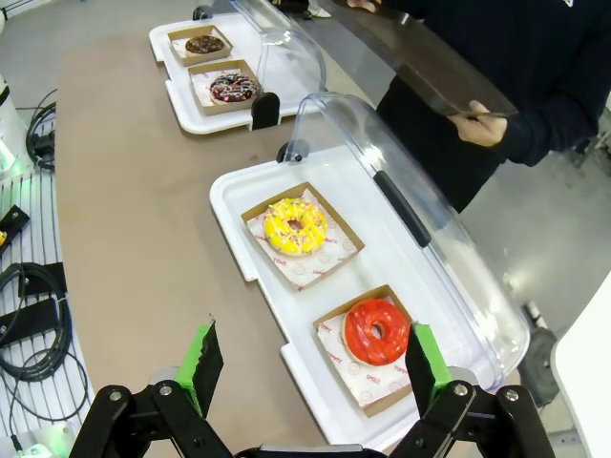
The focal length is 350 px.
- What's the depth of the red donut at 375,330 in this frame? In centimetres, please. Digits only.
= 46.1
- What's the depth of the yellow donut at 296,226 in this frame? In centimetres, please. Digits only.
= 50.9
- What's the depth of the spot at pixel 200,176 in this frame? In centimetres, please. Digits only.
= 55.5
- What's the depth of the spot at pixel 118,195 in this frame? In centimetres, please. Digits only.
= 50.6
